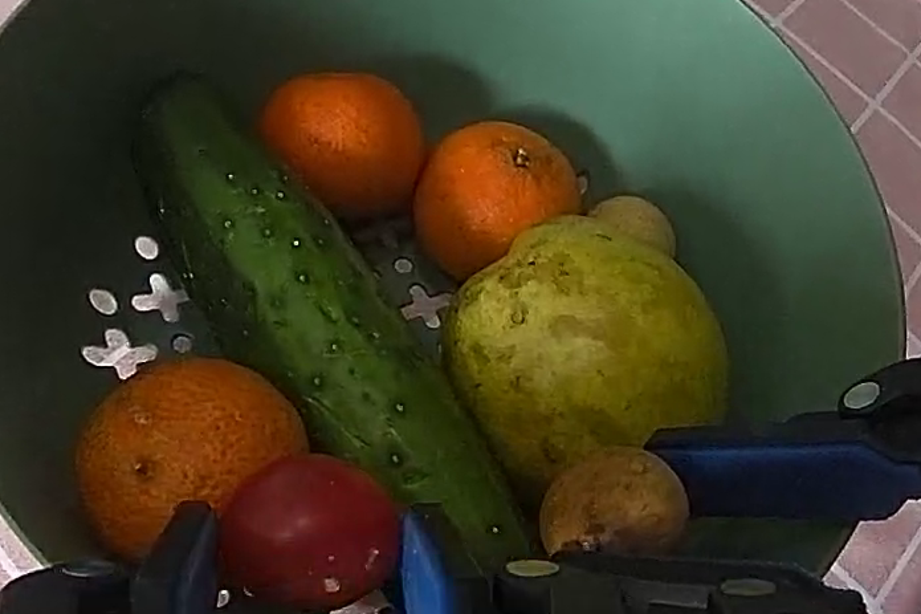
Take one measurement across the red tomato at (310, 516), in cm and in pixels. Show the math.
Real size ≈ 2.4 cm
Opposite edges: (306, 609), (313, 455)
Size in the image = √((313 - 306)² + (609 - 455)²) = 154 px
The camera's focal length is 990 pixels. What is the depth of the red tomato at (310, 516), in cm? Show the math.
Distance from the camera = focal length · real size / size in the image = 990 · 2.4 / 154 = 15.4 cm
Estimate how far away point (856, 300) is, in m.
0.188
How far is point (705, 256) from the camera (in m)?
0.240
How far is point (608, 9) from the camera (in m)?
0.238
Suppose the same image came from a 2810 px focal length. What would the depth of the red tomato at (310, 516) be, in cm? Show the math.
Distance from the camera = focal length · real size / size in the image = 2810 · 2.4 / 154 = 43.8 cm
